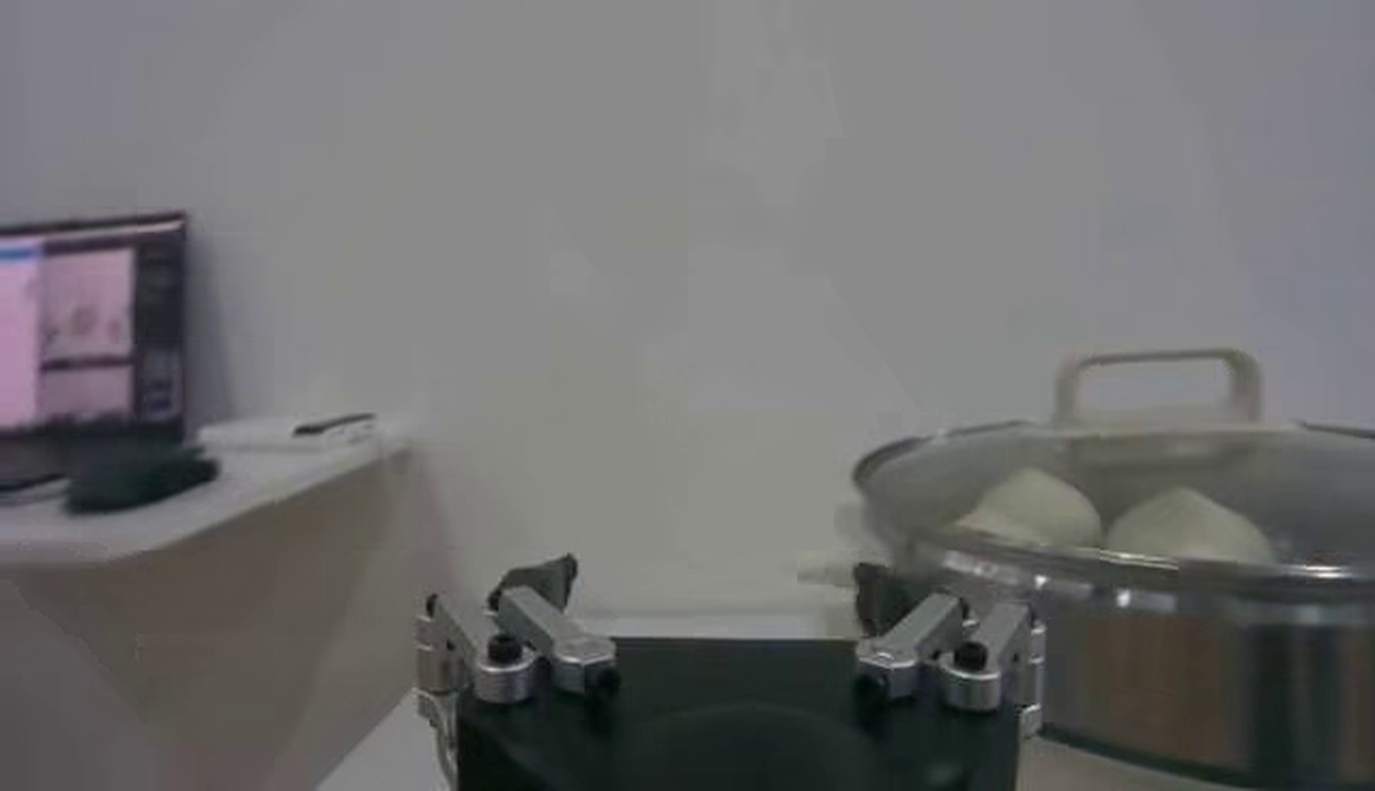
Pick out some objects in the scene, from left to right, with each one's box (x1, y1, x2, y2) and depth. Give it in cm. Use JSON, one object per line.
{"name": "black computer monitor", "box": [0, 213, 187, 441], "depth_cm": 75.7}
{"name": "silver steamer pot", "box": [855, 350, 1375, 789], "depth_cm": 24.4}
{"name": "glass pot lid", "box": [855, 350, 1375, 589], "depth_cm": 40.9}

